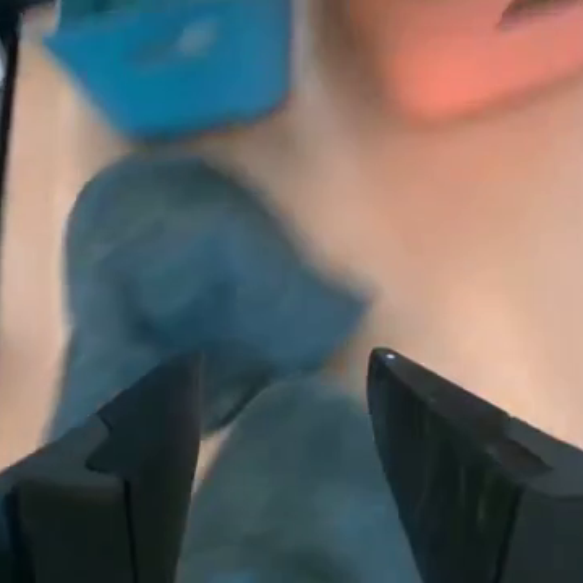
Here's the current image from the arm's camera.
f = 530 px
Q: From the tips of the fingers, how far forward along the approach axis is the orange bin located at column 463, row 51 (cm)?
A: 25.0 centimetres
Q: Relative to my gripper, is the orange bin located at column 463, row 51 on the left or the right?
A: right
